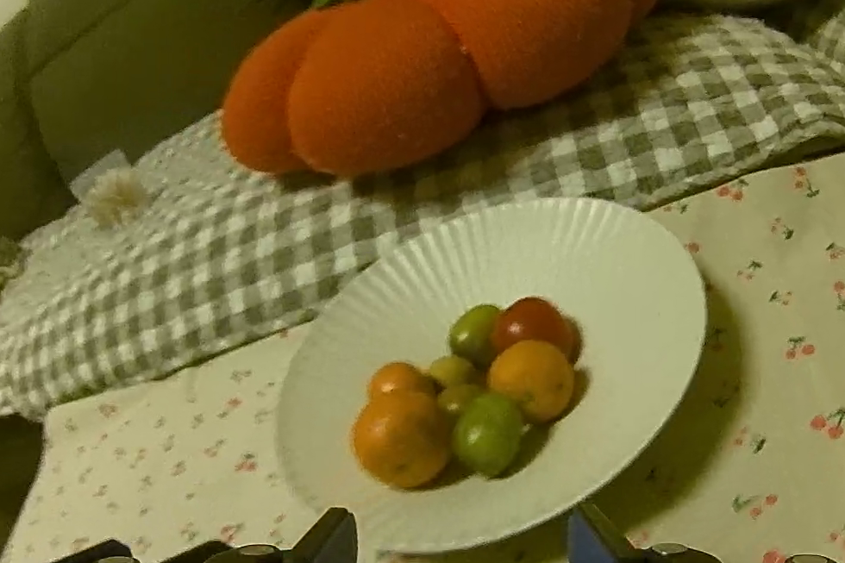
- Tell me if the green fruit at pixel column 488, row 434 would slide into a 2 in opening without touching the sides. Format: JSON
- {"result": true}
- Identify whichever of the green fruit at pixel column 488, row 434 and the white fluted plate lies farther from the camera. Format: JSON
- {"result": "white fluted plate"}
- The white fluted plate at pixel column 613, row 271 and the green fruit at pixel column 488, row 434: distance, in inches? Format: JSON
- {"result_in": 4.3}
